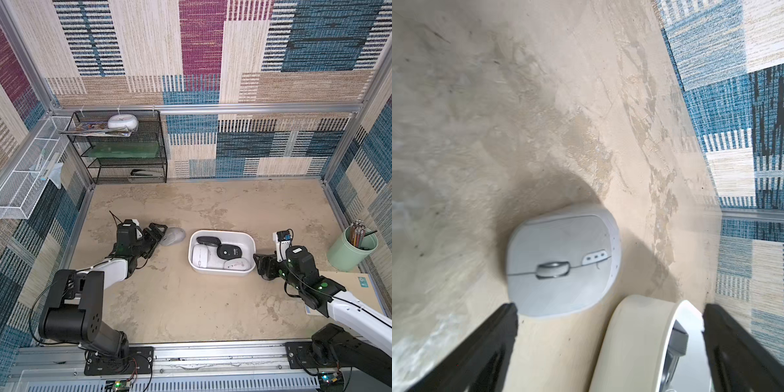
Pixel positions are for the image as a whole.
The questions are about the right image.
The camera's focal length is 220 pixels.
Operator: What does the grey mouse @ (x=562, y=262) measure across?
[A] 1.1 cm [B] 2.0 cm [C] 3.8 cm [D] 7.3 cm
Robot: D
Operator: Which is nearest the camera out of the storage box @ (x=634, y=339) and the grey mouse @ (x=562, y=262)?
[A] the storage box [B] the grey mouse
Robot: B
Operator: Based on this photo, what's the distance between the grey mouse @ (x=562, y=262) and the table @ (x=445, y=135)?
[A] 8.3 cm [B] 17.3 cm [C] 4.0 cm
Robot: A
